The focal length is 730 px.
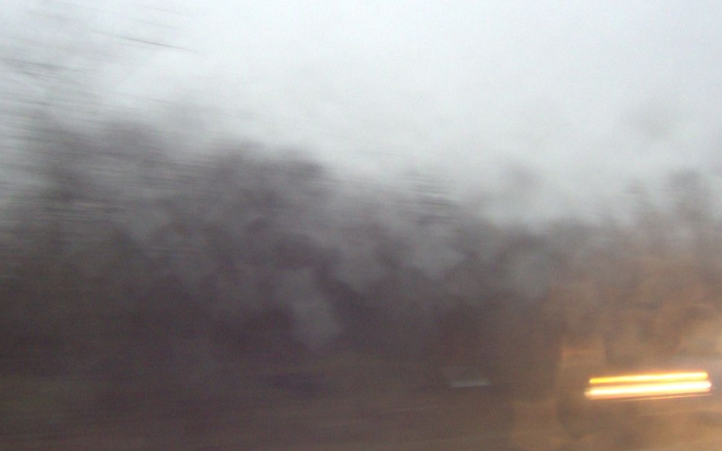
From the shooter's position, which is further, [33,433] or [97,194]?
[97,194]

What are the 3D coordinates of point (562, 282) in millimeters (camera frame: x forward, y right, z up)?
(14741, 3938, -1099)

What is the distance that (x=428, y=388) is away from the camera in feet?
35.4

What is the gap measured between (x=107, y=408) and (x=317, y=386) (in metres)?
2.91

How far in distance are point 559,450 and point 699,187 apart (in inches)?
660

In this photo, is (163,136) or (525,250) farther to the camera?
(525,250)

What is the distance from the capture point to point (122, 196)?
9.88 m

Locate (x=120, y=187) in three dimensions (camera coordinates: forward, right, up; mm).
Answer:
(10436, -3469, 526)

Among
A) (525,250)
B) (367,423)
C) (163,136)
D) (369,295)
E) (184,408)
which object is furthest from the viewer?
(525,250)

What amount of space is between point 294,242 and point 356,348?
1885mm

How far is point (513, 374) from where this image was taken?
12059 mm

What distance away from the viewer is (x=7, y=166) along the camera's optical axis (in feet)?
28.8

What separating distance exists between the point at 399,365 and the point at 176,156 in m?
4.44

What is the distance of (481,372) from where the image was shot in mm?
11740

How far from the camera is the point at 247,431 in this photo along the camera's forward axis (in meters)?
8.45

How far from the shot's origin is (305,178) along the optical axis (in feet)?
39.5

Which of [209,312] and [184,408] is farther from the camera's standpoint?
[209,312]

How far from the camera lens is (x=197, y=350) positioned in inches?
383

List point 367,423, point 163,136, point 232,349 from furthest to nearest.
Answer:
point 163,136 > point 232,349 > point 367,423

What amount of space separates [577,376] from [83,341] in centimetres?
826

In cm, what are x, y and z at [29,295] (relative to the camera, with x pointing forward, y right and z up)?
(926, -434, -87)

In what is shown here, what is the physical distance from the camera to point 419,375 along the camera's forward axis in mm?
10960

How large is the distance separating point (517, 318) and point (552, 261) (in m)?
1.69
